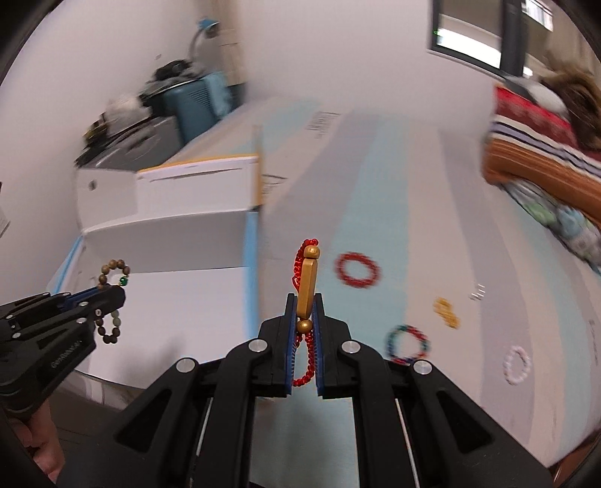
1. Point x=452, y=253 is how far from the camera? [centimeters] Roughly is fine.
42cm.
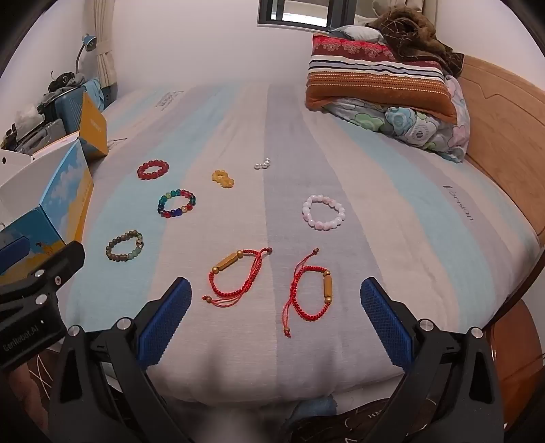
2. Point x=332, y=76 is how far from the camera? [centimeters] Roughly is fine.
71cm.
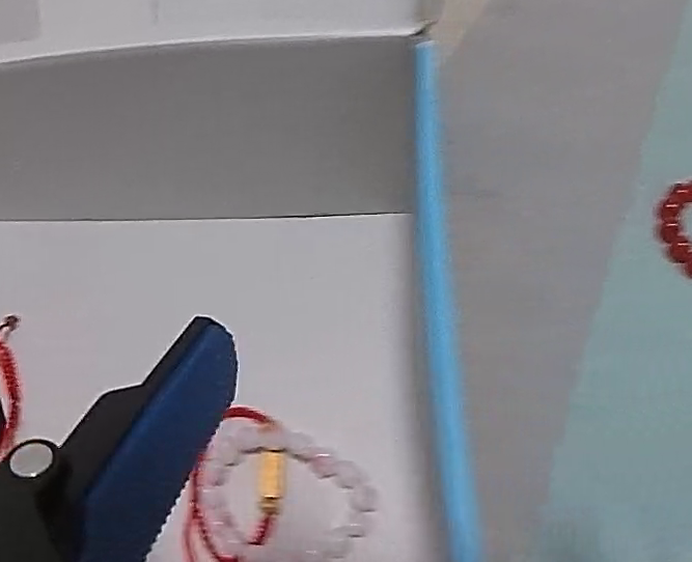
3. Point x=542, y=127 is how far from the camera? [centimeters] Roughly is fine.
38cm.
